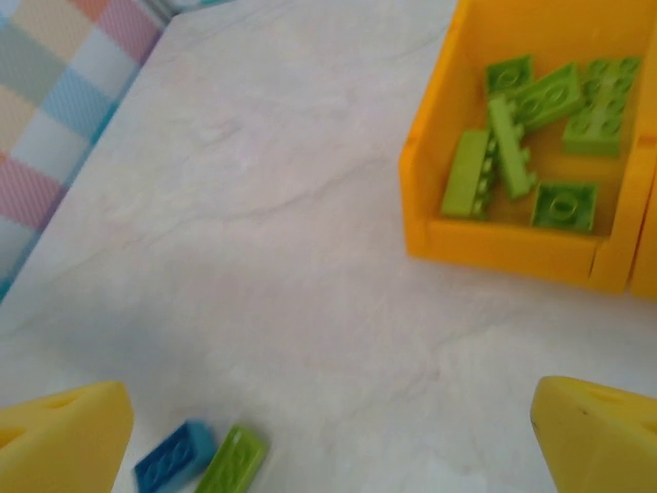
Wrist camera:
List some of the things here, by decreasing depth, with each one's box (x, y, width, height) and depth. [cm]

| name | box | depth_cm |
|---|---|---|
| plaid fabric | [0, 0, 172, 301] | 65.3 |
| blue toy brick | [134, 420, 84, 73] | 30.4 |
| green toy brick | [486, 54, 48, 44] | 29.3 |
| green toy brick | [196, 425, 73, 68] | 28.9 |
| orange plastic bin | [399, 0, 258, 292] | 27.9 |
| green toy brick | [441, 130, 55, 89] | 26.2 |
| green toy brick | [513, 63, 71, 68] | 25.8 |
| green toy brick | [488, 96, 49, 103] | 24.8 |
| green toy brick | [563, 58, 78, 99] | 24.8 |
| green toy brick | [532, 183, 66, 50] | 24.0 |

